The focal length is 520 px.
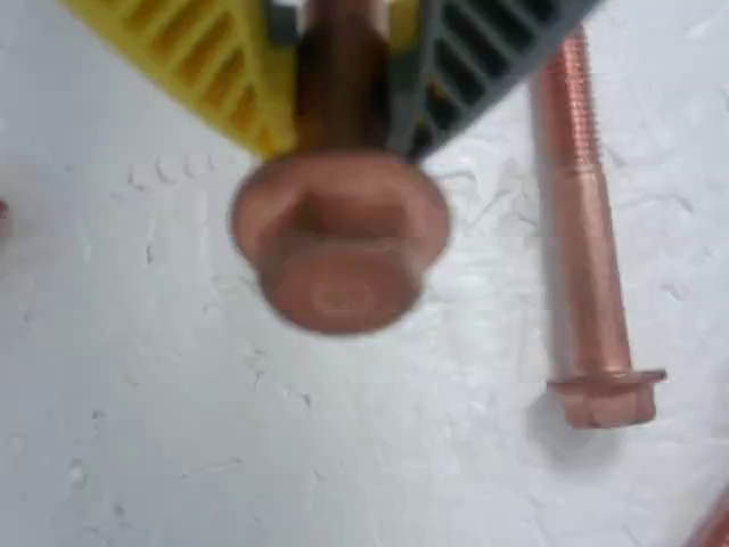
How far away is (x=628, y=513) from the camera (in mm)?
189

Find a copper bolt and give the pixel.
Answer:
[338, 242]
